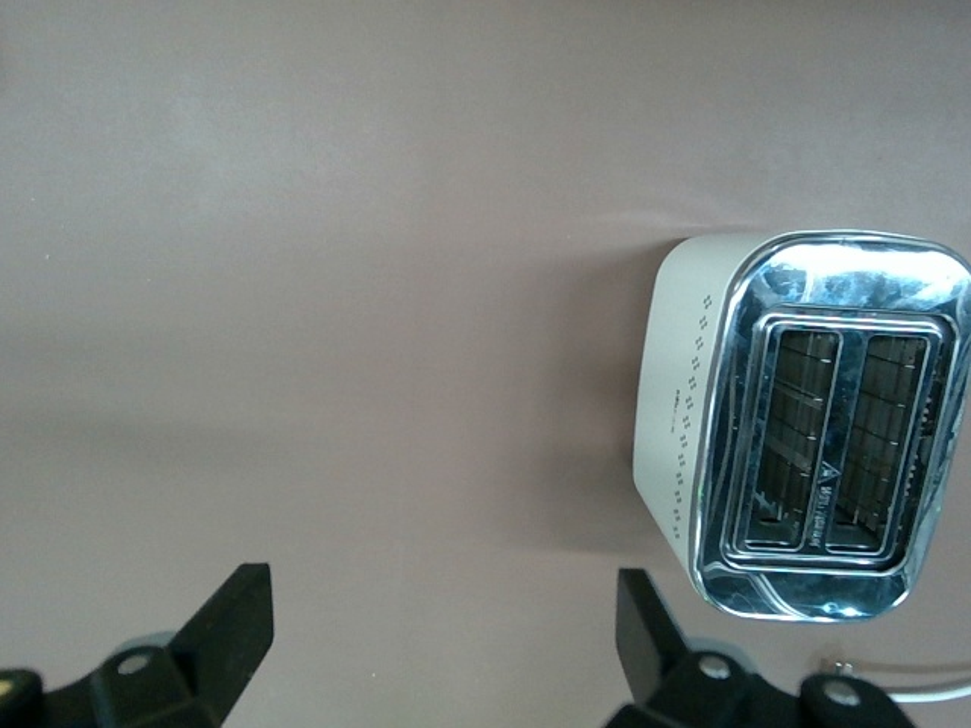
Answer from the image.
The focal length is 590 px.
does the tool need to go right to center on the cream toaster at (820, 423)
Yep.

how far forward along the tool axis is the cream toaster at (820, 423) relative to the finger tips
18.6 centimeters.

